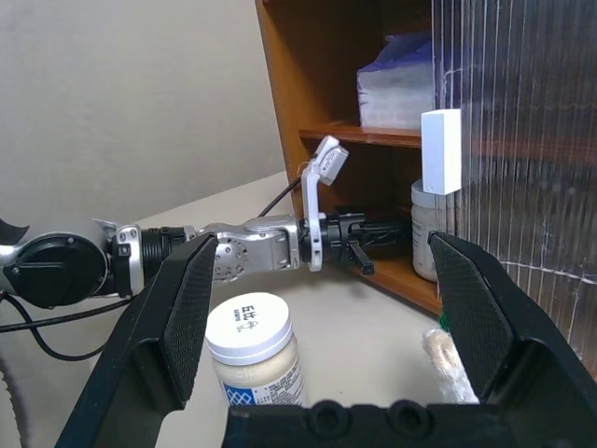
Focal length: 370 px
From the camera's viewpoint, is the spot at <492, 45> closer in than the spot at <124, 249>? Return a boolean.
True
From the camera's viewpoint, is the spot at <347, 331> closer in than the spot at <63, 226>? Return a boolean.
False
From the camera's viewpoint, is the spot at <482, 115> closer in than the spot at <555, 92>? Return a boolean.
False
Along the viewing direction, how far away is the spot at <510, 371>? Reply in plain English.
From where the picture was taken, the spot at <510, 371> is about 70 millimetres away.
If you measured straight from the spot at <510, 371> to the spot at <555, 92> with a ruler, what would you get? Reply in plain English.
distance from the spot at <510, 371> to the spot at <555, 92> is roughly 202 millimetres
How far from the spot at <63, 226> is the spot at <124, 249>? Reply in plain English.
Measured in 3D, the distance from the spot at <124, 249> to the spot at <63, 226> is 48 millimetres.
